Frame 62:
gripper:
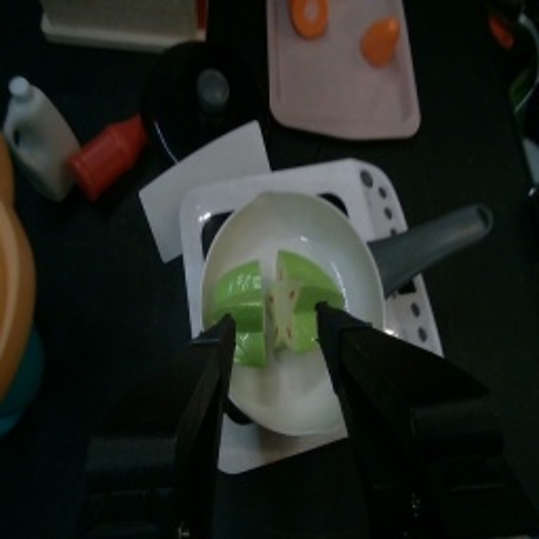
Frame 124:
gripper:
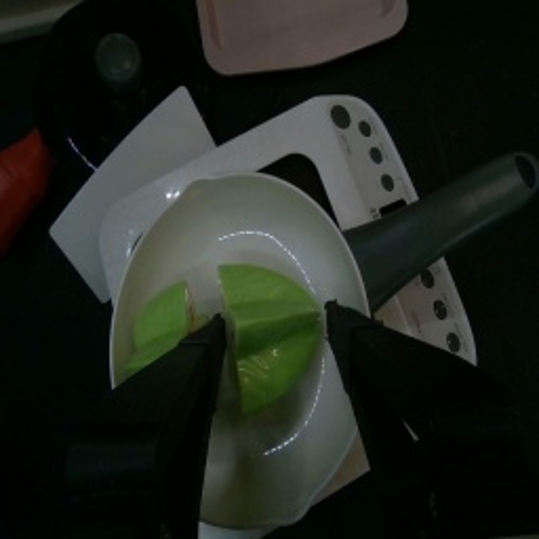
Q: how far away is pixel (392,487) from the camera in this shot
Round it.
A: 0.10 meters
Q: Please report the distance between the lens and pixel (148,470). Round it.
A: 0.07 meters
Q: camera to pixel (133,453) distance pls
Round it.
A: 0.07 meters
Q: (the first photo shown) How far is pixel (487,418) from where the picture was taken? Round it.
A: 0.07 meters
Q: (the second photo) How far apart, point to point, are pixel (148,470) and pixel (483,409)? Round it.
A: 0.07 meters
